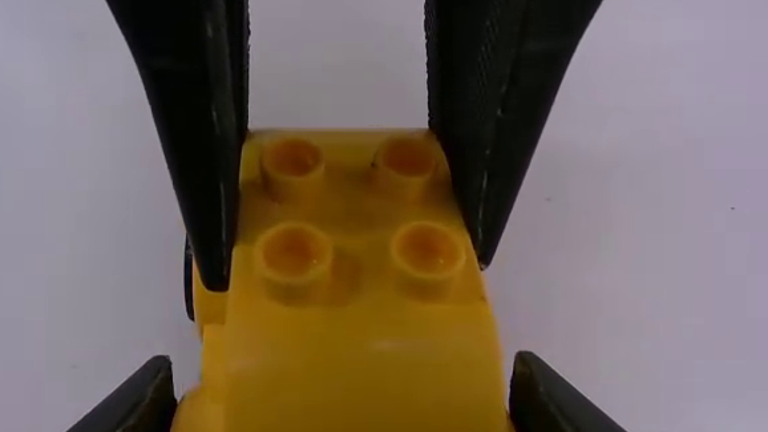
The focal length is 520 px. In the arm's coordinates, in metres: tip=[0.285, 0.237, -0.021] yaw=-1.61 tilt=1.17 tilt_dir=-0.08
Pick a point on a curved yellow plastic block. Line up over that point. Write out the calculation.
Curved yellow plastic block: pixel (350, 392)
Going straight down, the gripper lands at: (348, 387)
Gap right in the picture: about -0.003 m
Gap up in the picture: about -0.013 m
Picture right, in the arm's axes = (cos(yaw), sin(yaw)) = (cos(-1.61), sin(-1.61)) = (-0.039, -0.999)
Picture up, in the arm's axes = (-sin(yaw), cos(yaw)) = (0.999, -0.039)
Move = gap right * picture right + gap up * picture up = -0.003 * (-0.039, -0.999) + (-0.013) * (0.999, -0.039) = (-0.013, 0.004) m
Goal = tip + move = (0.285, 0.237) + (-0.013, 0.004) = (0.272, 0.241) m
Length of the move = sqrt((-0.013)^2 + 0.004^2) = 0.014 m
Already lined up (within 0.02 m)? 0.014 < 0.02, so yes
